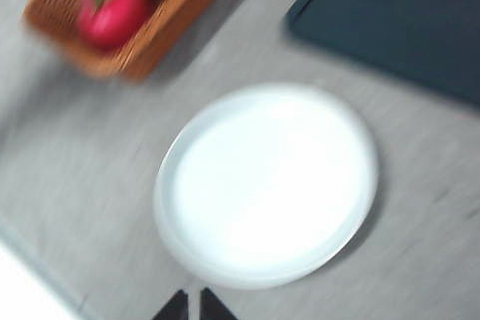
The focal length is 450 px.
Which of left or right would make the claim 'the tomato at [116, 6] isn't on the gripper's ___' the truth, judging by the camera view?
right
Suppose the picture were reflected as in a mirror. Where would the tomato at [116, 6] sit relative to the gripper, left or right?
right
